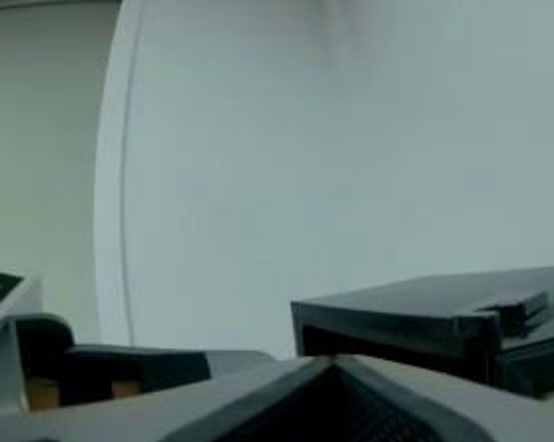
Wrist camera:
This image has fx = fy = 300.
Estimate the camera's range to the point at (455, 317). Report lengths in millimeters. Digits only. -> 171
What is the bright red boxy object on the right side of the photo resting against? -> The boxy object on the right is dark grey or black, not bright red.
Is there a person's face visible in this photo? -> No, there is not.
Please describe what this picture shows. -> The picture shows a large, plain, pale surface with a vertical edge on the left, a dark boxy object at the lower right, and parts of what appears to be a gripper along the bottom.
